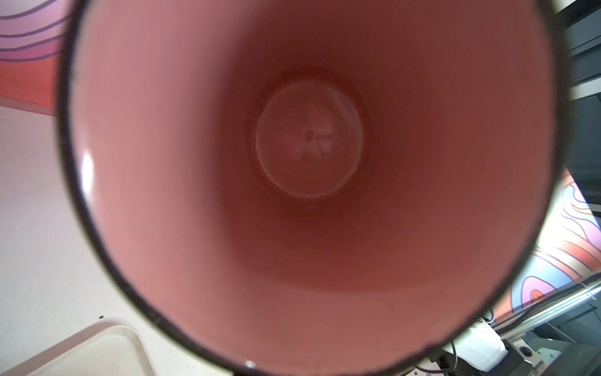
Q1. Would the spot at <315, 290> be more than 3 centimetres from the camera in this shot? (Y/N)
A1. Y

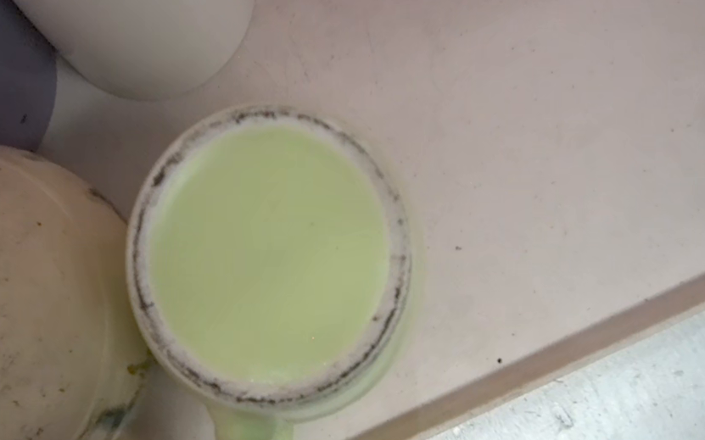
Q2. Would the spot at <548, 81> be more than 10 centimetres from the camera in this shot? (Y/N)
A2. Y

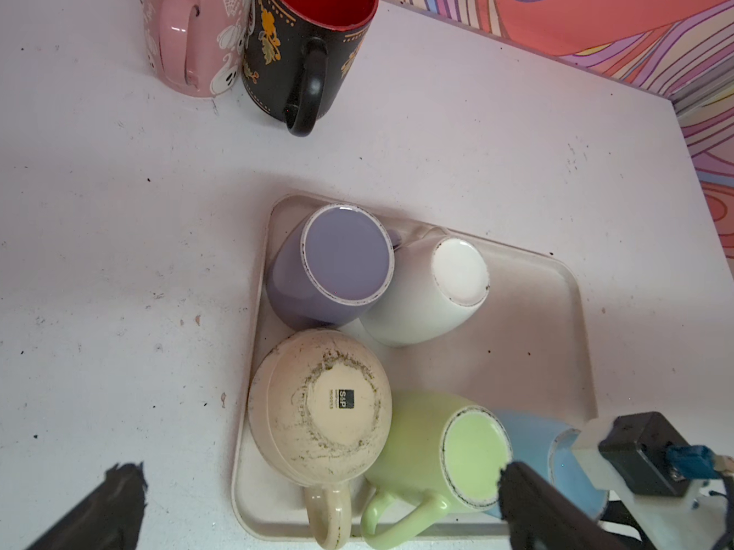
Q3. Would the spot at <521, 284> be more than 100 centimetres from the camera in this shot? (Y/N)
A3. N

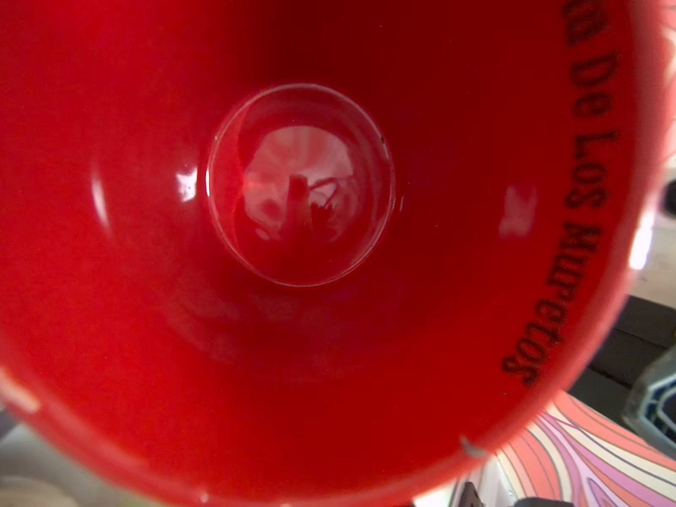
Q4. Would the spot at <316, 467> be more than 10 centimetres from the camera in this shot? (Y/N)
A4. N

